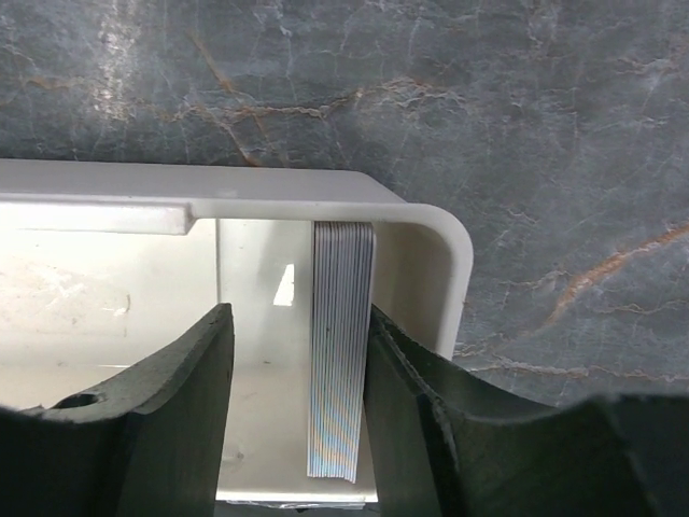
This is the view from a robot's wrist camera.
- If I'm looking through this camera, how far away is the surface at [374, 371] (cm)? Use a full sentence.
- Measured from the camera, the surface at [374, 371] is 12 centimetres away.
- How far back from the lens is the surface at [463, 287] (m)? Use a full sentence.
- Measured from the camera, the surface at [463, 287] is 0.12 metres away.
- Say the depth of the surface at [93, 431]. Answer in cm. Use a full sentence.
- Measured from the camera, the surface at [93, 431] is 5 centimetres away.
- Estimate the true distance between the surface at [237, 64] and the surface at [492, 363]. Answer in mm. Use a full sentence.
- Measured in 3D, the distance from the surface at [237, 64] to the surface at [492, 363] is 160 millimetres.
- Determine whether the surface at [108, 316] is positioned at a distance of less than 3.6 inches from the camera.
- no
